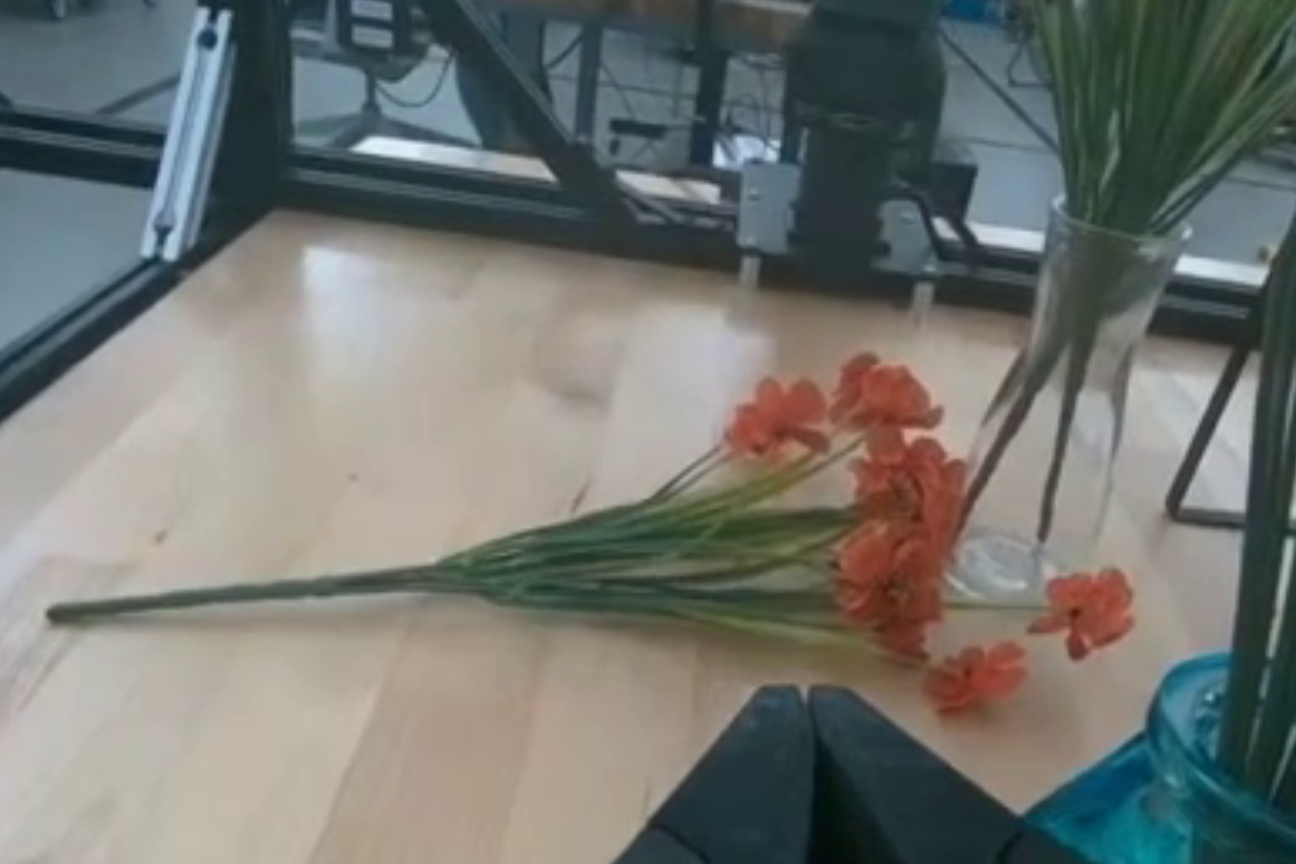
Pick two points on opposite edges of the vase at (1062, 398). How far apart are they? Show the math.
Physical size ≈ 13.9 cm
Endpoints: (1006, 597), (1109, 233)
Apparent size = √((1109 − 1006)² + (597 − 233)²) = 378 px
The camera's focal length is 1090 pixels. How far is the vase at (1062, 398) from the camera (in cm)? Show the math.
Depth = focal length × physical size ÷ apparent size = 1090 × 13.9 ÷ 378 = 40.1 cm
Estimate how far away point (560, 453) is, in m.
0.46
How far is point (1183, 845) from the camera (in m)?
0.17
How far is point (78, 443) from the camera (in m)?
0.41
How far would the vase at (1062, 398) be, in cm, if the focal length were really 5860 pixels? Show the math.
Depth = focal length × physical size ÷ apparent size = 5860 × 13.9 ÷ 378 = 215.5 cm
